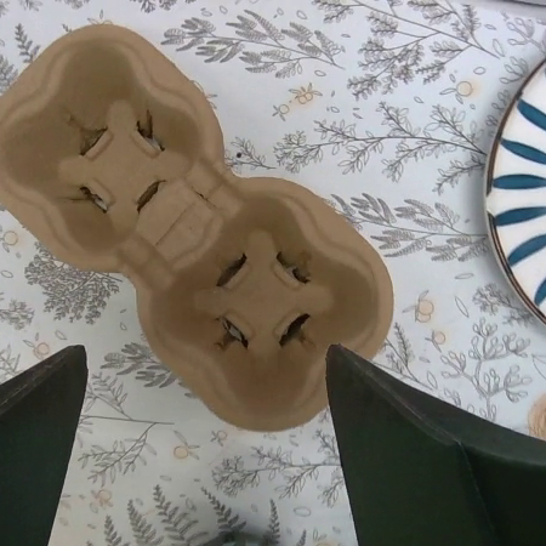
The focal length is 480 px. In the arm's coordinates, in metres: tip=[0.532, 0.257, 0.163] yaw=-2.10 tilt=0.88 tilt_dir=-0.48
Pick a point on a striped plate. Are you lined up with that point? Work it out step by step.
Striped plate: at (541, 170)
Where the gripper would land if lowered straight down: (217, 336)
Error right in the image ≈ 0.186 m
Error up in the image ≈ 0.095 m
Image right, in the arm's axes = (cos(yaw), sin(yaw)) = (cos(-2.10), sin(-2.10)) = (-0.505, -0.863)
Image up, in the arm's axes = (-sin(yaw), cos(yaw)) = (0.863, -0.505)
Move = error right × image right + error up × image up = 0.186 × (-0.505, -0.863) + 0.095 × (0.863, -0.505) = (-0.012, -0.208) m
Target = tip + move = (0.532, 0.257) + (-0.012, -0.208) = (0.520, 0.049) m
Distance to move = √((-0.012)² + (-0.208)²) = 0.208 m
Lined up (within 0.02 m)? 0.208 ≥ 0.02, so no
